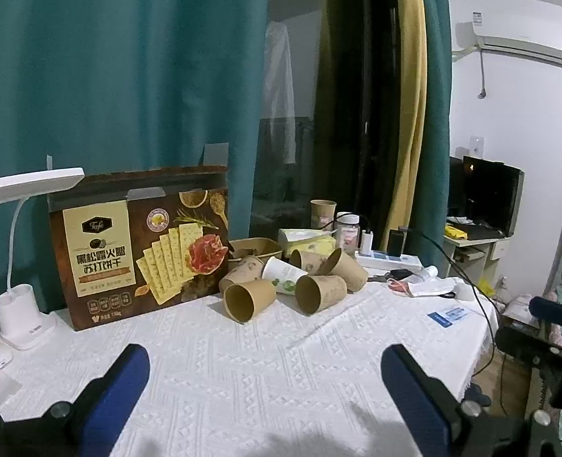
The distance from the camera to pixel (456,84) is one thousand eight hundred fifty-one millimetres.
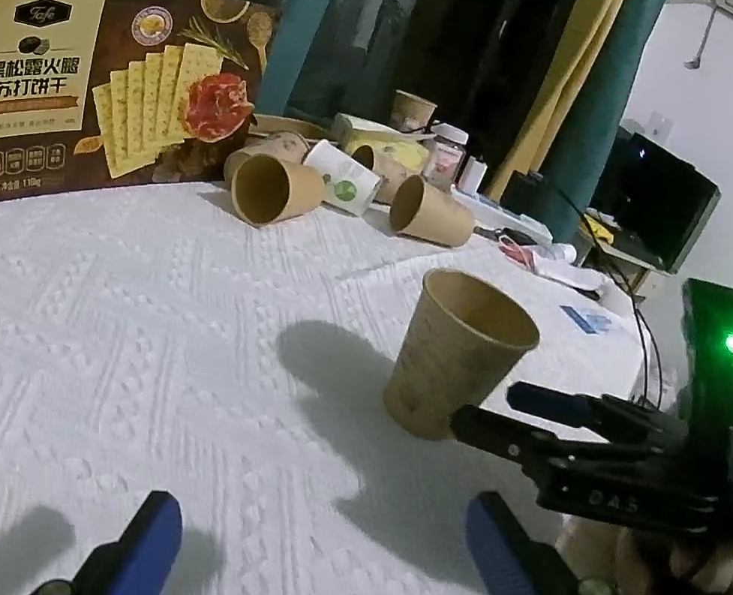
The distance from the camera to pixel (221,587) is one hundred forty-eight millimetres.
